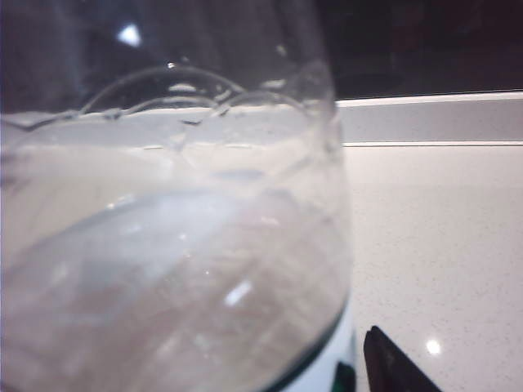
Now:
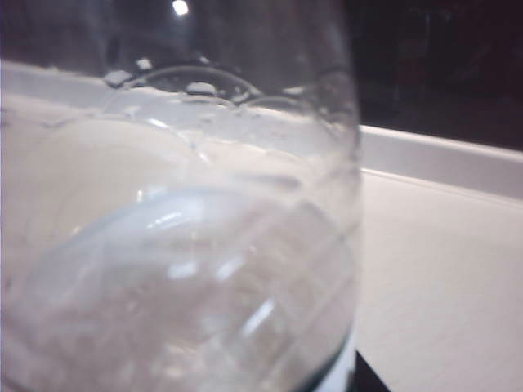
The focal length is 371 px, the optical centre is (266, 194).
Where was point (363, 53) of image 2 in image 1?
[348, 25]
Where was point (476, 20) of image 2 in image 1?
out of view
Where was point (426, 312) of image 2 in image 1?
[455, 274]
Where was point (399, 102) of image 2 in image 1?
[396, 66]
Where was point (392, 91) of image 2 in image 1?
[386, 56]
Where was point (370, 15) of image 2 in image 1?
out of view
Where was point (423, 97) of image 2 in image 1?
[420, 55]
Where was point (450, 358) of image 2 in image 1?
[486, 318]
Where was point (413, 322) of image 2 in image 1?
[442, 288]
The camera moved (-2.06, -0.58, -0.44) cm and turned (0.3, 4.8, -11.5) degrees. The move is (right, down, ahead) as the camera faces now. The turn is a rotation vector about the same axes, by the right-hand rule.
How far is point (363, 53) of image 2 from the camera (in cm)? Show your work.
Same point in image 1: (348, 25)
Lens distortion: small
Corrected for the turn = (348, 25) rotated by (-0.3, -4.8, 11.5) degrees = (347, 47)
Parallax in x = 347 - 363 = -16 px
Pixels from centre = 347 - 266 = 81 px
Depth = (focal length × move right - pixels from centre × move ahead) / parallax = (371 × (-2.06) - 81 × (-0.44)) / (-16) = (-764.26 - (-35.64)) / (-16) = -728.62 / (-16) = 45.5 cm
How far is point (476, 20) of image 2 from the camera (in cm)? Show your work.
Same point in image 1: out of view, so can't triangulate
Depth ≈ 40.1 cm
